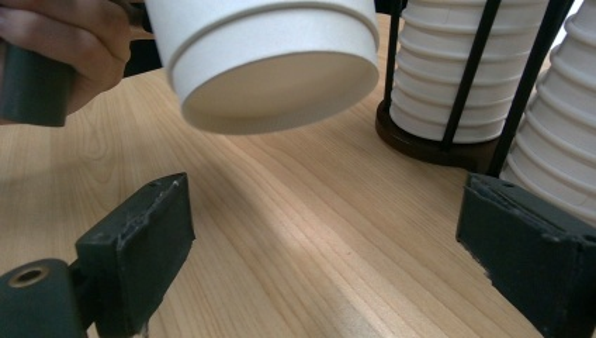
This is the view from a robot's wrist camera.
distance from camera to the spot at (158, 233):
72 millimetres.
greater camera distance (the spot at (561, 218), the spot at (418, 192)):
The spot at (418, 192).
the spot at (250, 23) observed depth:
84 millimetres.
the spot at (94, 141) camera distance:
281 millimetres.
depth order the spot at (591, 149) vs the spot at (267, 171) - farther:
The spot at (267, 171).
direct distance the spot at (94, 141)–the spot at (591, 149):
349 millimetres.
Euclidean the spot at (267, 171)–the spot at (418, 192):
106 millimetres.
